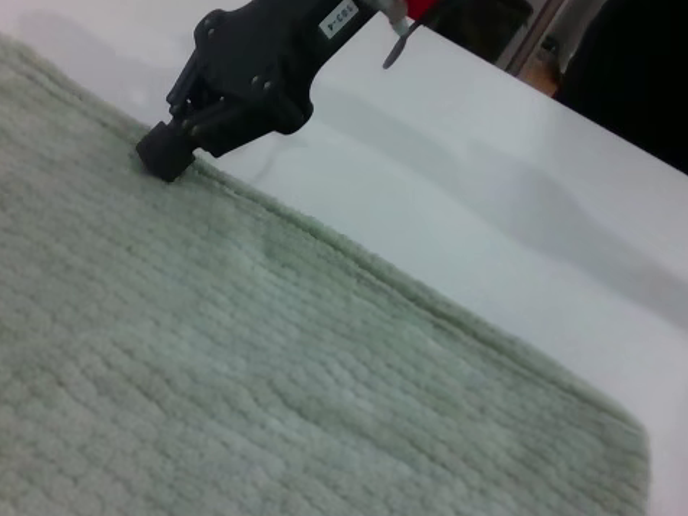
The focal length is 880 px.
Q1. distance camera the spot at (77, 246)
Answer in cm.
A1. That's 35.2 centimetres.

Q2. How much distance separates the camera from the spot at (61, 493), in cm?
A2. Roughly 26.1 centimetres from the viewpoint.

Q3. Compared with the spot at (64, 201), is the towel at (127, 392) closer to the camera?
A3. Yes

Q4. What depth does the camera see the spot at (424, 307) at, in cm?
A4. 43.3 centimetres from the camera.

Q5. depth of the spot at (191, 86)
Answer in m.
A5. About 0.414 metres.

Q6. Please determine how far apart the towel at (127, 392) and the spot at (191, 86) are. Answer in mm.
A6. The distance is about 169 millimetres.

